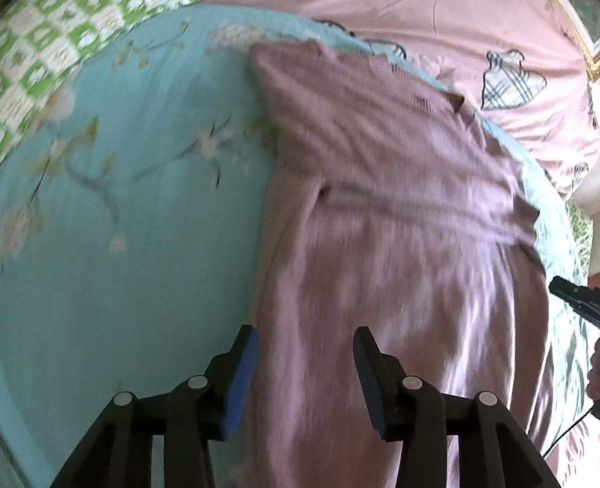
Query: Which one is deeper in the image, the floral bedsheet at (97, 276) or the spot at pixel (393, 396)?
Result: the floral bedsheet at (97, 276)
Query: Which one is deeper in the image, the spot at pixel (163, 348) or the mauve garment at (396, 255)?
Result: the mauve garment at (396, 255)
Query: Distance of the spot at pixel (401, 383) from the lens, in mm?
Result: about 72 mm
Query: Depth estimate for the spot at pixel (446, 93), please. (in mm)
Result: about 353 mm
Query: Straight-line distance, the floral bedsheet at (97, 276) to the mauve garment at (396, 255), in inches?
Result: about 9 in
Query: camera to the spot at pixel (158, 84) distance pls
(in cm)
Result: about 20 cm
